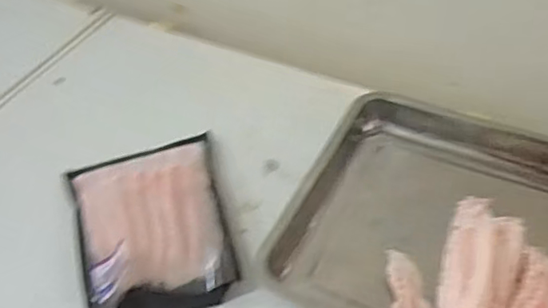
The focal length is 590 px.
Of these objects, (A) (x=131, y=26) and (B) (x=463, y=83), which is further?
(A) (x=131, y=26)

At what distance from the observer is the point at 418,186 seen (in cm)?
77.8

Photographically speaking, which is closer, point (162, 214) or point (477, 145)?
point (162, 214)

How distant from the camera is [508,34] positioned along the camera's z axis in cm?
80.5

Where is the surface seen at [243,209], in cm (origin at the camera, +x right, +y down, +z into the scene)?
(-3.8, 6.8, 72.2)

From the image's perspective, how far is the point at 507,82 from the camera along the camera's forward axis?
823 millimetres

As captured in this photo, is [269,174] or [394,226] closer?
[394,226]

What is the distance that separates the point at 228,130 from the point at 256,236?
176mm

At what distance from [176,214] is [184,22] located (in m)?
0.455

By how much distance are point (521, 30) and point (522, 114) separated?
0.117 m

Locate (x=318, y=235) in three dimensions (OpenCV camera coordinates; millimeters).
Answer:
(52, 96, 692)

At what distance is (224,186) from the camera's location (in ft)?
2.400

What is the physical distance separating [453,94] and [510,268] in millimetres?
324

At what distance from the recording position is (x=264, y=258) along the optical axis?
2.049ft

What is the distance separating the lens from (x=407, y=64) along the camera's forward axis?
88.8 centimetres

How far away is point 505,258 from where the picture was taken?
63.1cm

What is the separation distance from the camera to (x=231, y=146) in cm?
78.7

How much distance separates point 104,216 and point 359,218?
0.990 feet

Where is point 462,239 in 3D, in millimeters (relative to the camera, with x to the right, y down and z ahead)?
(211, 95, 655)

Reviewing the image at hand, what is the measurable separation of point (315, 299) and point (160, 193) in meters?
0.221

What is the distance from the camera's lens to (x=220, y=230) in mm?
695

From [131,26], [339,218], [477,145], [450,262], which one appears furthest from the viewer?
[131,26]

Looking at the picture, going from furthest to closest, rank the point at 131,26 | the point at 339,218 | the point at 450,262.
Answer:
the point at 131,26 > the point at 339,218 > the point at 450,262
